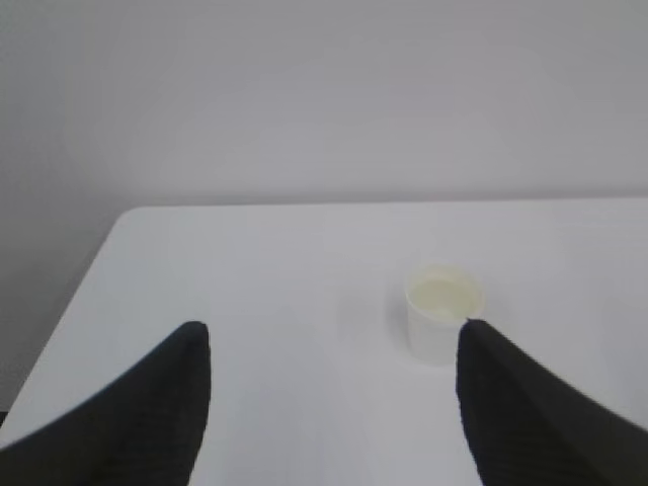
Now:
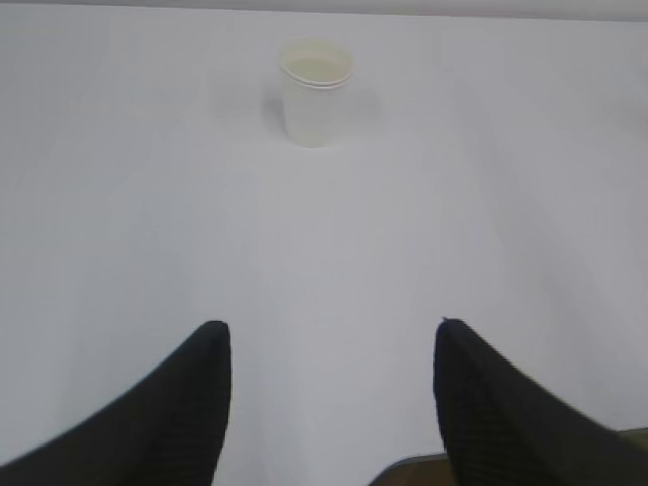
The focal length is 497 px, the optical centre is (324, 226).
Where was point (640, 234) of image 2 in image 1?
out of view
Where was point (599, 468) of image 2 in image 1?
on the gripper
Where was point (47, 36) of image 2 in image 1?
[196, 249]
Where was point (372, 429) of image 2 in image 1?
out of view
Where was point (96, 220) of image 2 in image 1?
[219, 468]
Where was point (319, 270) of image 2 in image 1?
out of view
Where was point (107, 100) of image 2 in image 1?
[241, 320]
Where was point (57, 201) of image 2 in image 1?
hidden
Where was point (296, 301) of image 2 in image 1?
out of view
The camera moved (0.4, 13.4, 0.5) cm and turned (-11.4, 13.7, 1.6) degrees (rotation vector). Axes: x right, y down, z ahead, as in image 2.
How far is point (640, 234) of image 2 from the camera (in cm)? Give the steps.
Match in image 1: out of view, so can't triangulate
Estimated depth ≈ 49.9 cm
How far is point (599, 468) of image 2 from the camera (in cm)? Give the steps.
Match in image 1: it moves with the camera, so can't triangulate
Estimated depth ≈ 6.7 cm
